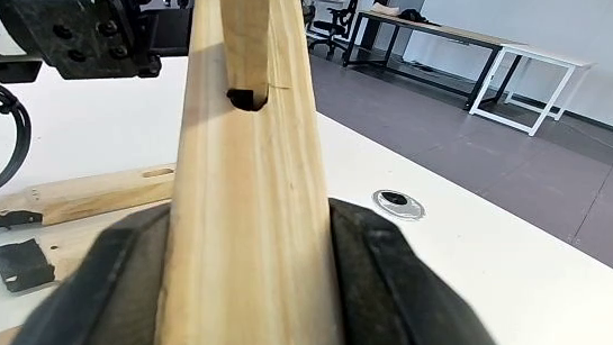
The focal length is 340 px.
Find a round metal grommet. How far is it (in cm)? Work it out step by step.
Position in the image: (397, 205)
Endpoints: (372, 196), (424, 213)
Apparent size = sqrt((424 - 372)^2 + (213 - 196)^2) = 55 px
Real size: about 6.0 cm
Depth = focal length * real size / apparent size = 340 * 6.0 / 55 = 37.1 cm
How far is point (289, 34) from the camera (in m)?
0.121
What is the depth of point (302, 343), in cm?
7.2
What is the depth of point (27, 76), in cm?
17.7
